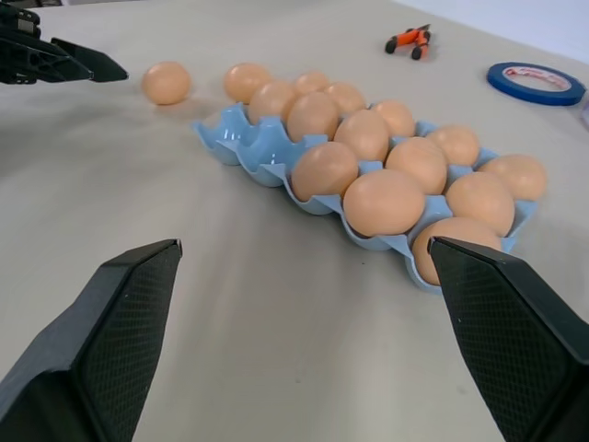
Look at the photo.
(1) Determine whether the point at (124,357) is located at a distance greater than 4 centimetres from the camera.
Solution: yes
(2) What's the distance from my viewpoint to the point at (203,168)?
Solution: 29.7 centimetres
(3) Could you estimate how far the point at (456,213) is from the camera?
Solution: 22.3 centimetres
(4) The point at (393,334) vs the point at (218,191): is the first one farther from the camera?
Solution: no
